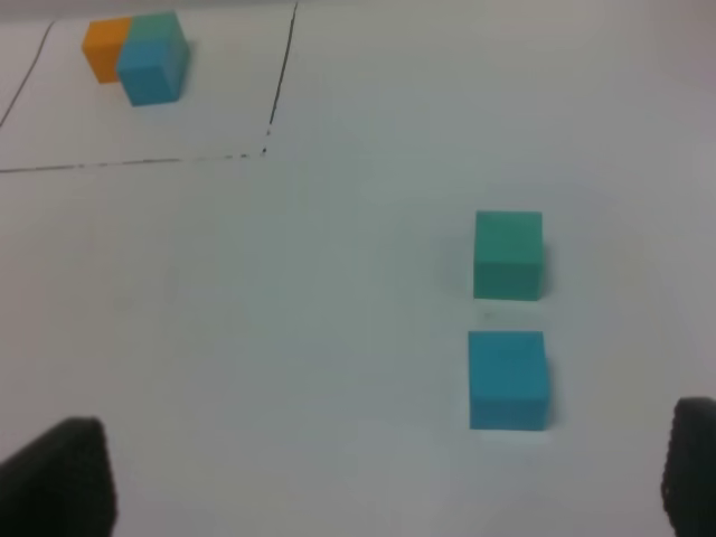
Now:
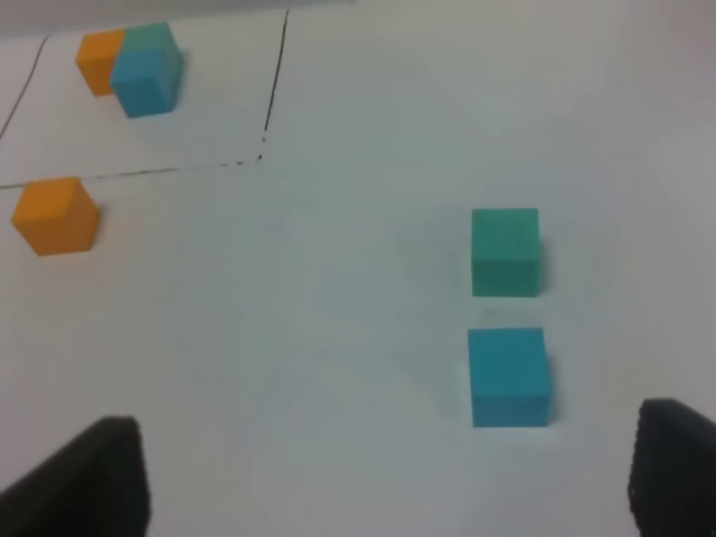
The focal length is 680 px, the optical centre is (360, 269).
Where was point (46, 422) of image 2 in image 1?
[41, 408]
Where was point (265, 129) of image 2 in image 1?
[270, 122]
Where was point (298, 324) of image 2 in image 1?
[297, 320]
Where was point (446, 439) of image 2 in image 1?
[443, 439]
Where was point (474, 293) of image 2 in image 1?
[475, 295]
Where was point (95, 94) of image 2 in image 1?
[100, 81]
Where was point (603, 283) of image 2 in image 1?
[604, 289]
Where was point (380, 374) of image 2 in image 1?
[379, 372]
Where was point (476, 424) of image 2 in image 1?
[472, 427]
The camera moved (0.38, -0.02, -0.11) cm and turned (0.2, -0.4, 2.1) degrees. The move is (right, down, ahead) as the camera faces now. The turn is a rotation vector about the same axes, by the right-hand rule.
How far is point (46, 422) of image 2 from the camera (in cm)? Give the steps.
Match in image 1: (41, 408)
Lens distortion: small
Without the rotation = (41, 408) rotated by (-0.2, 0.4, -2.1) degrees = (52, 422)
Parallax in x = 52 − 46 = 6 px, too small to triangulate
Estimated depth ≈ 41.1 cm
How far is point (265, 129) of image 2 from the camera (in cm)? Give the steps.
Match in image 1: (270, 122)
Lens distortion: small
Without the rotation = (270, 122) rotated by (-0.2, 0.4, -2.1) degrees = (270, 128)
Parallax in x = 270 − 265 = 5 px, too small to triangulate
Estimated depth ≈ 56.2 cm
